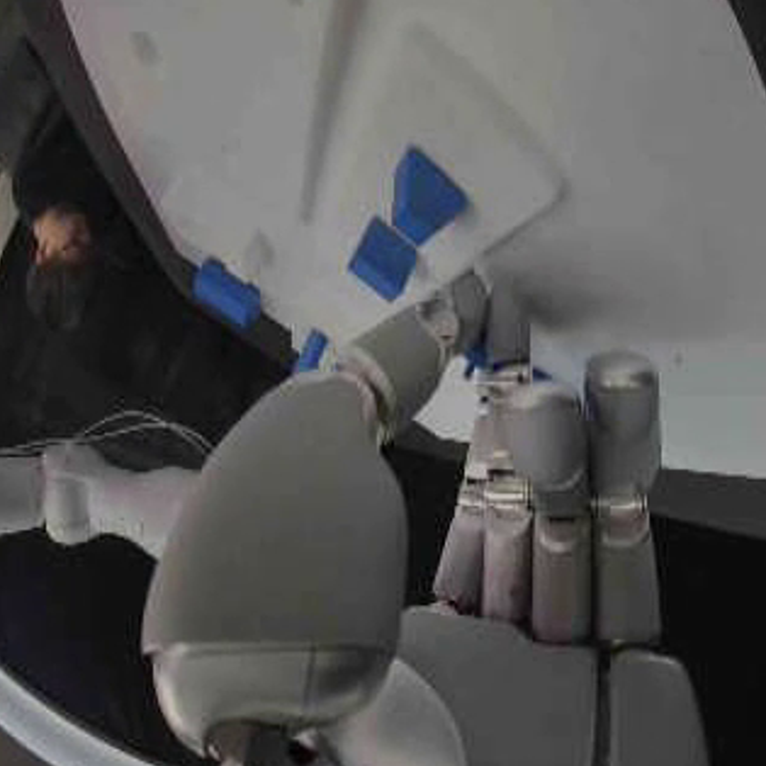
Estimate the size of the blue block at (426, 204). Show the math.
Real size ≈ 1.8 cm
Opposite edges: (394, 172), (444, 222)
Apparent size = √((444 - 394)² + (222 - 172)²) = 71 px
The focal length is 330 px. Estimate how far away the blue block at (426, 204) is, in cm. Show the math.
Depth = focal length × real size / apparent size = 330 × 1.8 / 71 = 8.4 cm
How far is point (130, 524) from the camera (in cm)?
33.5
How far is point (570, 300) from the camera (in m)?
0.108
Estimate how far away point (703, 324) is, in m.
0.079
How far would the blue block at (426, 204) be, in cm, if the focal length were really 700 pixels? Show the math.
Depth = focal length × real size / apparent size = 700 × 1.8 / 71 = 17.7 cm
